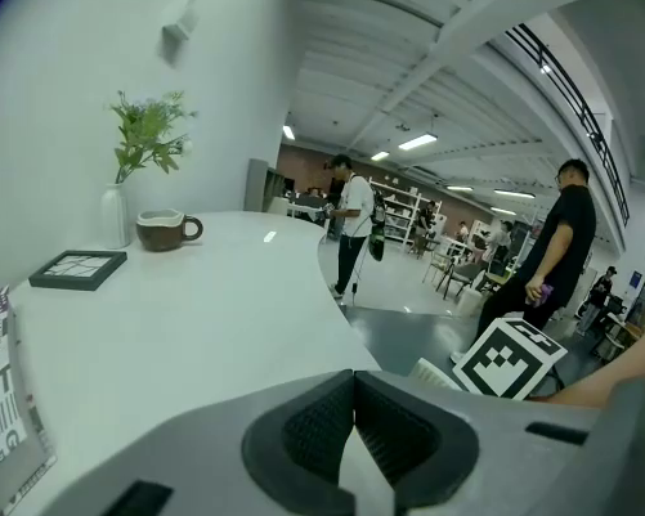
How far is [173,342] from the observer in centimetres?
16.7

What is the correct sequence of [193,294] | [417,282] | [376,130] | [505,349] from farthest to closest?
[376,130]
[417,282]
[193,294]
[505,349]

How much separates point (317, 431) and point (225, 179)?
123.3cm

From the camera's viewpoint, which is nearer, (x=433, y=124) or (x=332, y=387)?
(x=332, y=387)

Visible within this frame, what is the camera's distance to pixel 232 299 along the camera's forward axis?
0.859ft

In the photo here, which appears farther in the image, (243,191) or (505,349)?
(243,191)

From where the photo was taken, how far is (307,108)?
11.332 ft

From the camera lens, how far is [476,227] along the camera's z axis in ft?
13.07

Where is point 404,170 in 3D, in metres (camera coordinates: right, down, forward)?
(2.093, -2.349, 4.651)

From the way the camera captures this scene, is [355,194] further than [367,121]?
No

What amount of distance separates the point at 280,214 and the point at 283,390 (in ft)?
6.32

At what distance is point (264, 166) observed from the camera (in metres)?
1.33

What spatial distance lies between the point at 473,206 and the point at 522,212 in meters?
1.35

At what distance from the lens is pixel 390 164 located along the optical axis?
4730 millimetres

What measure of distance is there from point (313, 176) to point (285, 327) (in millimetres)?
5440

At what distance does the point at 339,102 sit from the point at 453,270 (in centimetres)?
348.0

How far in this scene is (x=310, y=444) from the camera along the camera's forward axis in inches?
2.27

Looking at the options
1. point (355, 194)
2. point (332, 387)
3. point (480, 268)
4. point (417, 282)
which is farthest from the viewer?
point (417, 282)

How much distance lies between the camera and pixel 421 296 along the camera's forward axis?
2.66 m

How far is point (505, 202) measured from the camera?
3744 mm

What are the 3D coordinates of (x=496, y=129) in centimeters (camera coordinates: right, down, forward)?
(247.5, -202.5, 196.5)

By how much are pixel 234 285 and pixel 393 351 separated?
1.24 metres

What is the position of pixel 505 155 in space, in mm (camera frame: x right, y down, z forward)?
(2975, -1855, 2269)
